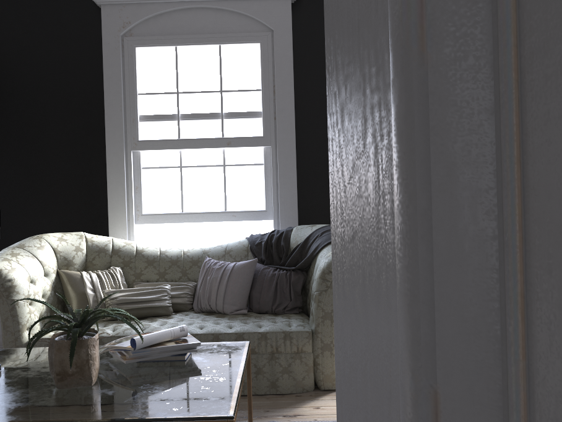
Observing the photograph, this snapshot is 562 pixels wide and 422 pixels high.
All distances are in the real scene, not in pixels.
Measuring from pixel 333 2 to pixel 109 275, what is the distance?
4526mm

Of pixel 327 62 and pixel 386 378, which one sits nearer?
pixel 386 378

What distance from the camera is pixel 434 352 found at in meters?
0.19

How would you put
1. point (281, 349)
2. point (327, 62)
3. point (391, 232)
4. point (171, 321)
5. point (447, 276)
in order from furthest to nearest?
point (171, 321) → point (281, 349) → point (327, 62) → point (391, 232) → point (447, 276)

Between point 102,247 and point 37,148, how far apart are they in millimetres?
1467

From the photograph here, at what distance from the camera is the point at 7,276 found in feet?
12.5

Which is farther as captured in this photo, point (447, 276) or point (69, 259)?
point (69, 259)

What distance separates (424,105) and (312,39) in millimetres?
5539

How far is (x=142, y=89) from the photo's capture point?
537 centimetres

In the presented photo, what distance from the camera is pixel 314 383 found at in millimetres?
3794

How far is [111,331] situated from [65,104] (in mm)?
2625

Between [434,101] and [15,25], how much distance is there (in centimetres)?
618

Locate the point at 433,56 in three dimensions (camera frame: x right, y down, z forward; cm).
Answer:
(5, -5, 19)

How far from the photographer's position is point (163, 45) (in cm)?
536

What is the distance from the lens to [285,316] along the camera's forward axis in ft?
13.7

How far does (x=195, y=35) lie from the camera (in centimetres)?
536

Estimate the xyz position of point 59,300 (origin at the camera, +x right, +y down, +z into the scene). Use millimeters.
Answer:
(-1782, 723, 4381)

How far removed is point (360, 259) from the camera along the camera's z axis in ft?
0.82

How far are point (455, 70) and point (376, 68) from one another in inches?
1.7

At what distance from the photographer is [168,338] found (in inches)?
99.3

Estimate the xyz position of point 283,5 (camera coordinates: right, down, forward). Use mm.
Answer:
(26, -1981, 5335)

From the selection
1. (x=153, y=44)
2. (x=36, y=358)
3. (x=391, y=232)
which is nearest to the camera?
(x=391, y=232)

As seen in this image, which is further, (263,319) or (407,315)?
(263,319)
